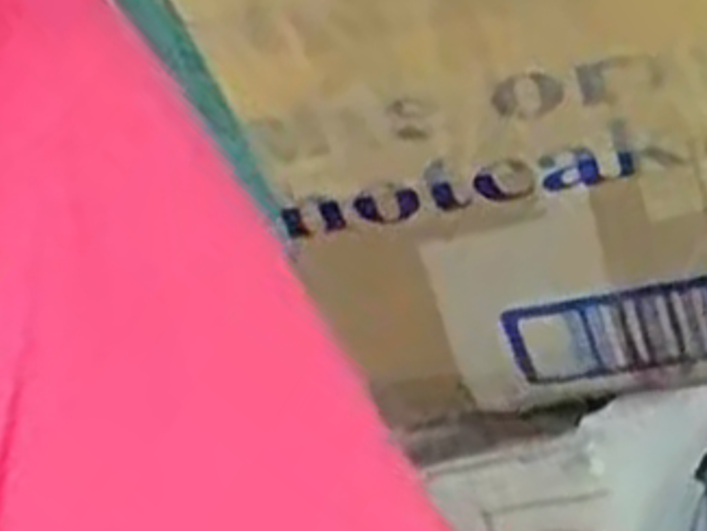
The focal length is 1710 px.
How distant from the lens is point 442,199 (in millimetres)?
475

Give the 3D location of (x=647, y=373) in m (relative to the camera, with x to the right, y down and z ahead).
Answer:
(0.090, 0.033, 0.519)

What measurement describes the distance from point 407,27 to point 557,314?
0.345ft

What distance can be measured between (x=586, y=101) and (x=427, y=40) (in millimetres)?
46

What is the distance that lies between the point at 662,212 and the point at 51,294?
301mm

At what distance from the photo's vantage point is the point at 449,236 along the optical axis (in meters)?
0.482

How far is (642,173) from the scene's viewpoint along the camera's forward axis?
46.4cm

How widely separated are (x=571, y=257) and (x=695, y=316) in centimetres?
4.4

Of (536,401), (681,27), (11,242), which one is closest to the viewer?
(11,242)

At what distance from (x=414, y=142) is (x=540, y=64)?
0.043m

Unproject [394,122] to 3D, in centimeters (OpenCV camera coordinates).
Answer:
(1.1, -3.8, 46.2)

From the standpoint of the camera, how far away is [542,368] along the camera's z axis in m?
0.517

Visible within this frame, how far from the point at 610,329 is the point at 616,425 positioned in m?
0.031

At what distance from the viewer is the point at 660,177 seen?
46.3cm

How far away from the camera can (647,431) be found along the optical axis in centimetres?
49.9

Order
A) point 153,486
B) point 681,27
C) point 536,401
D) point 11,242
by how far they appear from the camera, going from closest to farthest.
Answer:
point 11,242 < point 153,486 < point 681,27 < point 536,401

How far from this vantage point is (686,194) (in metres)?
0.466

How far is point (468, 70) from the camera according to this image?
0.448m

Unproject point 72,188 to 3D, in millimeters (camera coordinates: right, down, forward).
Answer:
(-31, -9, 198)

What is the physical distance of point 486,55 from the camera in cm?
44.5

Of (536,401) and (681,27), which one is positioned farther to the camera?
(536,401)

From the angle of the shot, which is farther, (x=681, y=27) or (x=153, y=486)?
(x=681, y=27)
